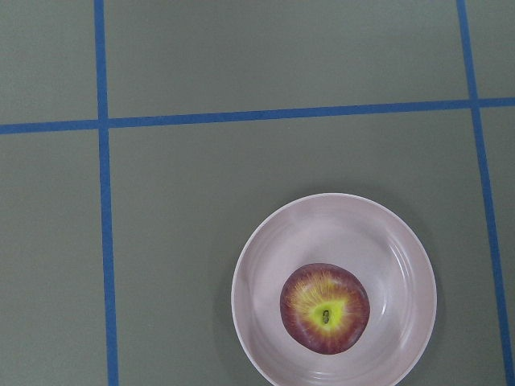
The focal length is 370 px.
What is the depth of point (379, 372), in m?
0.373
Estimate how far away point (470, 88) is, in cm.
41.9
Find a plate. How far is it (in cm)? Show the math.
Location: (346, 231)
Edges: (232, 289), (435, 289)
Apparent span = 435 - 232 = 203 px
Actual span: about 20.3 cm
Depth = focal length * actual span / apparent span = 370 * 20.3 / 203 = 37.0 cm
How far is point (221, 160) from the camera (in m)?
0.396
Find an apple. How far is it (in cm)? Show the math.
Location: (324, 301)
Edges: (283, 287), (365, 328)
Apparent span = sqrt((365 - 283)^2 + (328 - 287)^2) = 92 px
Actual span: about 7.6 cm
Depth = focal length * actual span / apparent span = 370 * 7.6 / 92 = 30.6 cm
